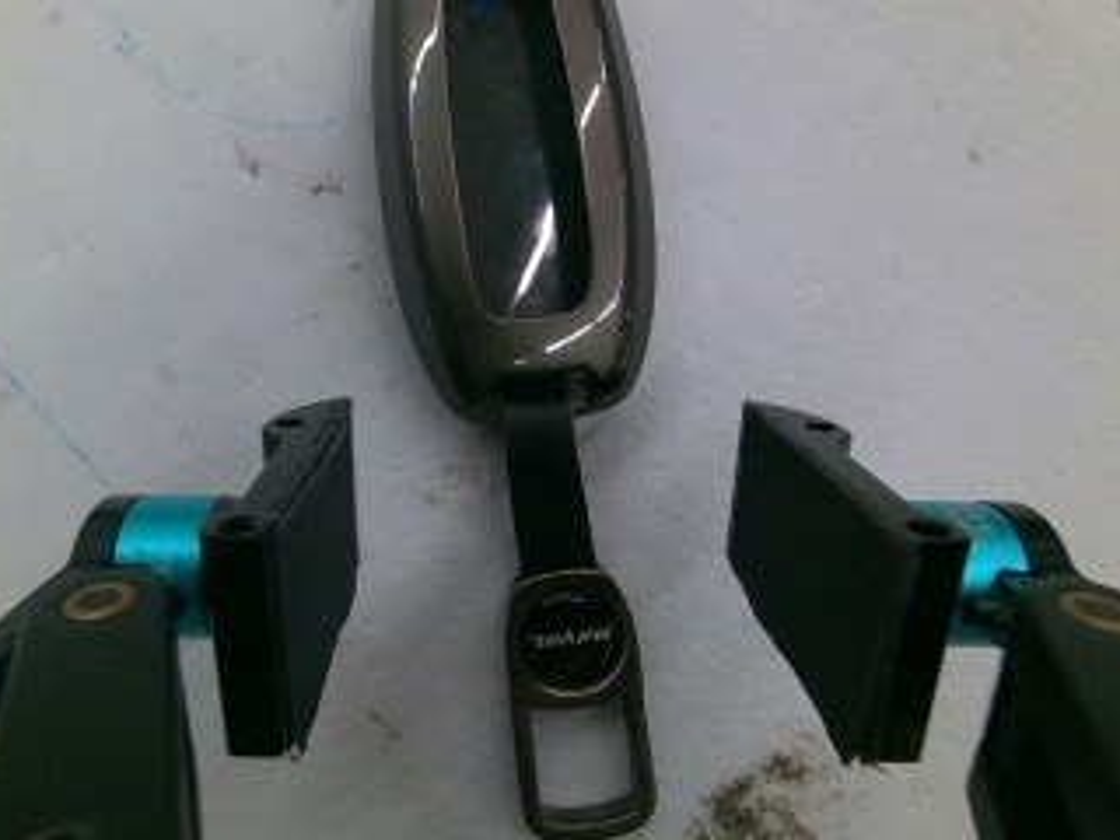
**Find the distance between the glossy dark key fob at (516, 194) and the camera.**
11.5 cm.

**Let's figure out how wide the black strap is.**
1.1 cm.

**how far away is the black strap from the camera in this shot**
11.7 cm.

**How long is the black strap in reality?**
2.9 cm.

